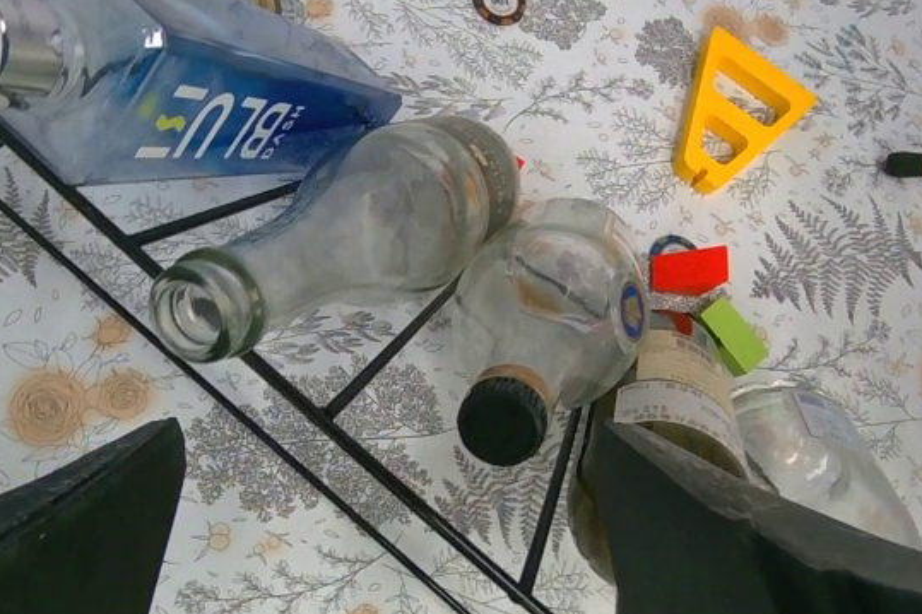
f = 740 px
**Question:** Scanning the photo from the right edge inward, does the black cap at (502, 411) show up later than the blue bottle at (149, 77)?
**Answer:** no

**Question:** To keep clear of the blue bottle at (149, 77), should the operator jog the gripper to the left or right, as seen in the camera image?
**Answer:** right

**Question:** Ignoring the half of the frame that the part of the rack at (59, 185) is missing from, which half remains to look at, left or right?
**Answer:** left

